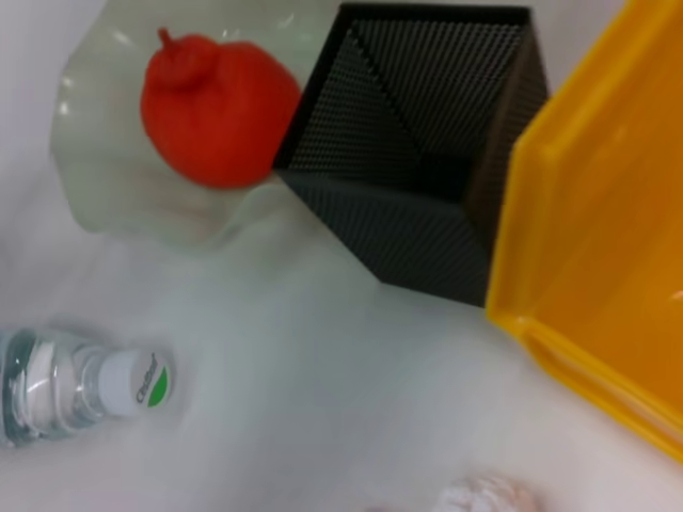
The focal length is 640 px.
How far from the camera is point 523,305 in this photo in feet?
0.699

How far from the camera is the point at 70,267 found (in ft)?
1.298

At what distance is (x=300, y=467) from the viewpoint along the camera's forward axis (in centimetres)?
28.9

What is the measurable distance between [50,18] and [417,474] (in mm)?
456

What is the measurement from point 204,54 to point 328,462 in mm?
204

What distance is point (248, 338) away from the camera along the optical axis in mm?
327

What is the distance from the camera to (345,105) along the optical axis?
24.9 cm

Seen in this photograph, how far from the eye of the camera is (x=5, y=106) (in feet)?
1.608

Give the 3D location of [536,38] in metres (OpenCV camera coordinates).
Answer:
(0.061, -0.071, 0.211)

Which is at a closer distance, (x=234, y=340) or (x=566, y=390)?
(x=566, y=390)

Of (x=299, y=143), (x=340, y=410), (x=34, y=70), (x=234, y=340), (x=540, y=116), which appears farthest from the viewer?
(x=34, y=70)

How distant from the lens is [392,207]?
0.688ft

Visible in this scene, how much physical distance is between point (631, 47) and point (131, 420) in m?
0.282

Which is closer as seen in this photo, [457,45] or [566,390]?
[457,45]

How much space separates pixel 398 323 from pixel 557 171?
0.137m

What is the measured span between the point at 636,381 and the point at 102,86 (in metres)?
0.323

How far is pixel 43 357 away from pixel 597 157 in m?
0.257

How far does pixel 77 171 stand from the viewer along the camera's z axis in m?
0.352

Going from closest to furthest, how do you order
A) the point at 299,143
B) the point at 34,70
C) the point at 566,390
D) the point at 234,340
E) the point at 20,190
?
the point at 299,143 < the point at 566,390 < the point at 234,340 < the point at 20,190 < the point at 34,70

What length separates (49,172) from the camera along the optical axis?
1.442 feet

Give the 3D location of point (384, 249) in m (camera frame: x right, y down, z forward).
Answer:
(0.014, -0.003, 0.257)

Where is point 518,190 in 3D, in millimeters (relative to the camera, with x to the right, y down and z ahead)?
(48, -19, 183)

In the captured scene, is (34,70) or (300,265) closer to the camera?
(300,265)
